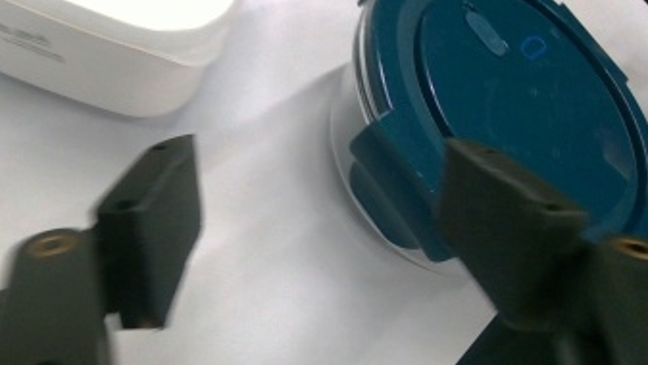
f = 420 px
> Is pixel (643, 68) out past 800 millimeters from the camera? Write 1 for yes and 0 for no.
0
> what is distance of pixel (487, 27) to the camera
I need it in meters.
approx. 0.174 meters
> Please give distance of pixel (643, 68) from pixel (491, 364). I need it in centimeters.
approx. 34.1 centimeters
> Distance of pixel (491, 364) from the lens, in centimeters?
approx. 19.9 centimeters
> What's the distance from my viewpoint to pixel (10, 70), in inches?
approx. 5.5 inches
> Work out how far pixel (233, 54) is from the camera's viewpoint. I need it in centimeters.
approx. 20.0 centimeters
